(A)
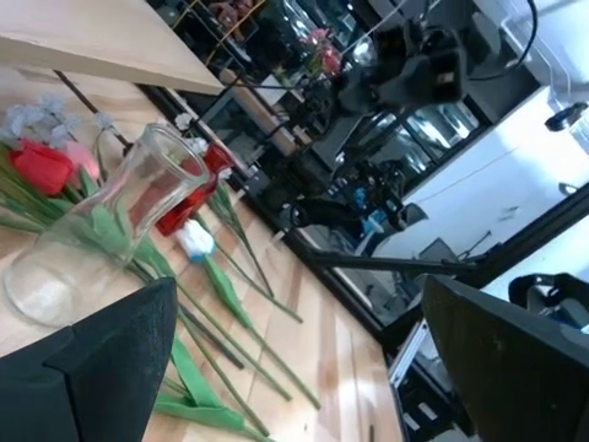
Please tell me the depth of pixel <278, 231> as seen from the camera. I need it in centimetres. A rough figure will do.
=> 76
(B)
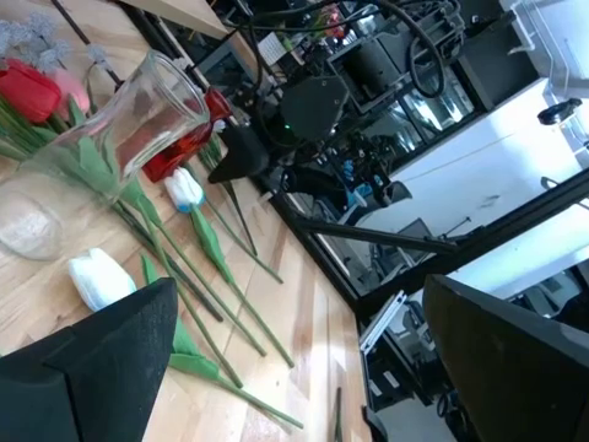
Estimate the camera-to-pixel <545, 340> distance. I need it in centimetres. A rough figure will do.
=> 7
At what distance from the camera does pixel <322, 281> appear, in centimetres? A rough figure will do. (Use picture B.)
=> 77
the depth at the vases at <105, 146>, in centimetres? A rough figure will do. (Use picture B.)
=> 21
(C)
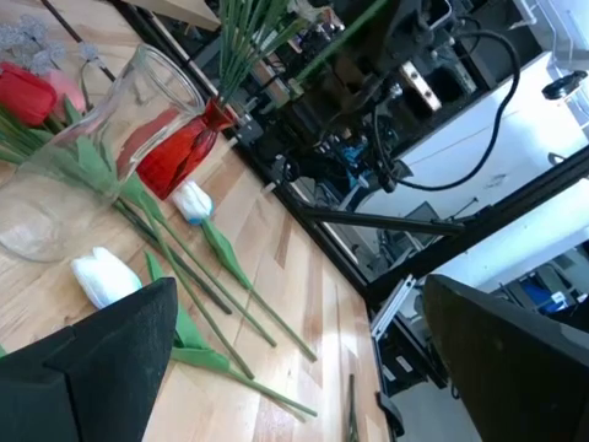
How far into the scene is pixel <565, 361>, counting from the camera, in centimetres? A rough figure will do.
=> 7
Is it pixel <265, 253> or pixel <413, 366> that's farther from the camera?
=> pixel <413, 366>
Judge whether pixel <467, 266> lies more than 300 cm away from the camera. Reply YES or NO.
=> YES
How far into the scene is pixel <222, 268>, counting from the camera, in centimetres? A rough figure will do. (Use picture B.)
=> 44
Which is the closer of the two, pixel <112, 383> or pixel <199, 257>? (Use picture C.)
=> pixel <112, 383>
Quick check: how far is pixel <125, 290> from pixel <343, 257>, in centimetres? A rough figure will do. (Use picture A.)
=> 52
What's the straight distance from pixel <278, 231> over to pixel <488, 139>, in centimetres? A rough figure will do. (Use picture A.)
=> 474
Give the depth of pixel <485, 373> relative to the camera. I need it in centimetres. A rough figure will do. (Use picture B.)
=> 8
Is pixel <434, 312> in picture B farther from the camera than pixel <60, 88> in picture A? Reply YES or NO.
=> NO
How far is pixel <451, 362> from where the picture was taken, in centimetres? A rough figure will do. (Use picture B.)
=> 10
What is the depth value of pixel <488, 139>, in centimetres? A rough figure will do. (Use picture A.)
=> 480
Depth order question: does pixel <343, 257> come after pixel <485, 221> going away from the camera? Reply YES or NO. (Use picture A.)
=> NO
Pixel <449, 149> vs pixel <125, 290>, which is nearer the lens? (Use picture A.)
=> pixel <125, 290>
